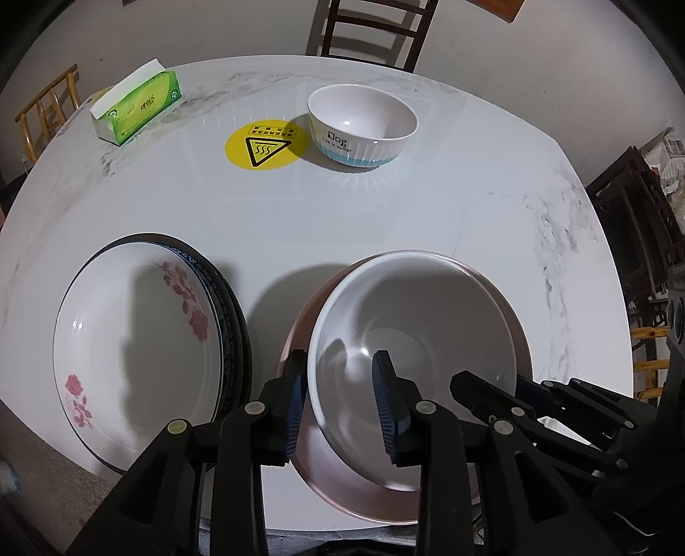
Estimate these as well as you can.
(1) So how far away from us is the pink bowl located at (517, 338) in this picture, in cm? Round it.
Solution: around 13 centimetres
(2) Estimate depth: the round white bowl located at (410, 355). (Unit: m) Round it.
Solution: around 0.17 metres
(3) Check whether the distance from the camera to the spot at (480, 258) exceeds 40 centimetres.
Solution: no
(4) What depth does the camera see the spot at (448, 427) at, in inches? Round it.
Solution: around 3 inches
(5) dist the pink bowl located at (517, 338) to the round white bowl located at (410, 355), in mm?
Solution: around 74 millimetres
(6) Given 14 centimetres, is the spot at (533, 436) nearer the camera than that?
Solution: yes
